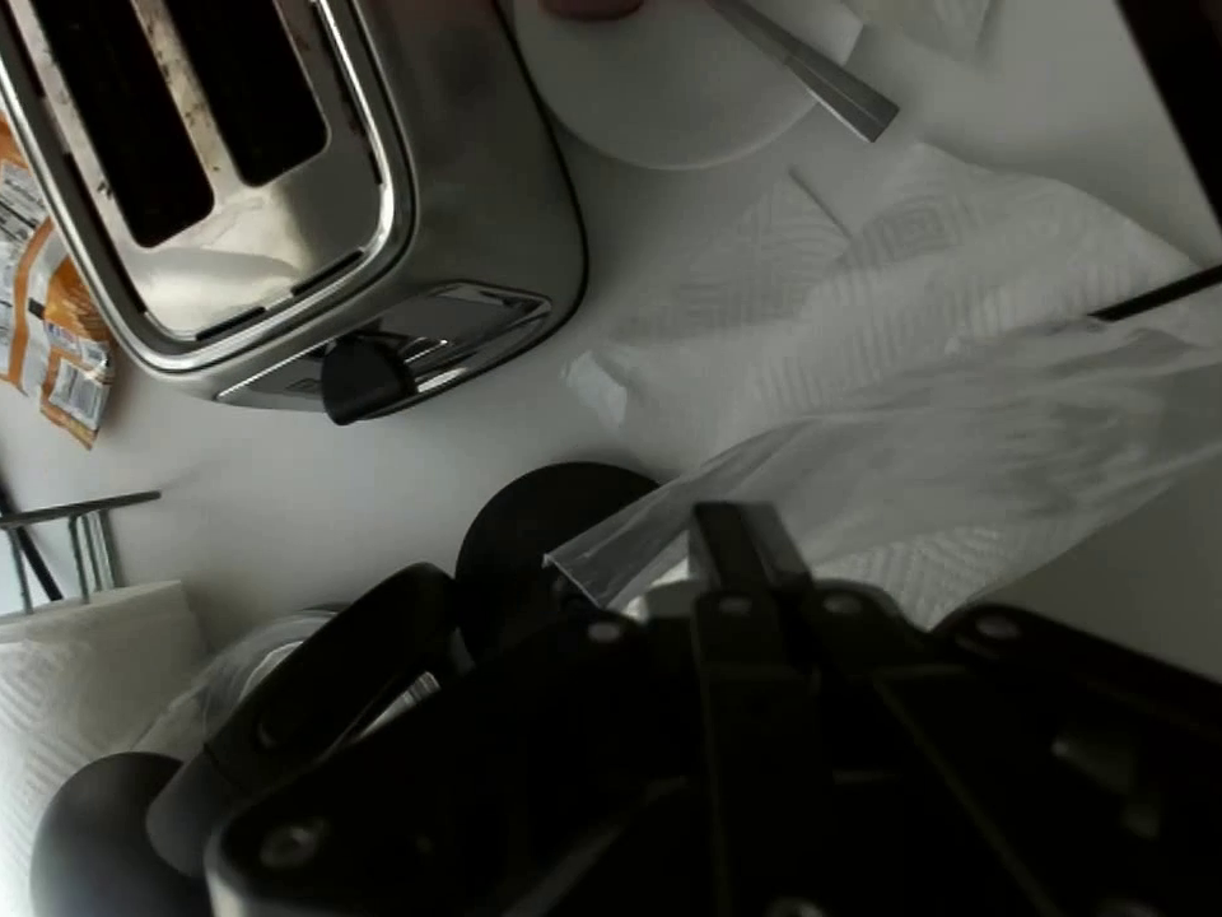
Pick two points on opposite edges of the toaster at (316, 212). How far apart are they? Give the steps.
Real size: about 22.5 cm
Opposite edges: (52, 212), (575, 212)
Apparent size = 575 - 52 = 523 px
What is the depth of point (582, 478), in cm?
49.0
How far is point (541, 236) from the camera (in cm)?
42.0
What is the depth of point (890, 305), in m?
0.447
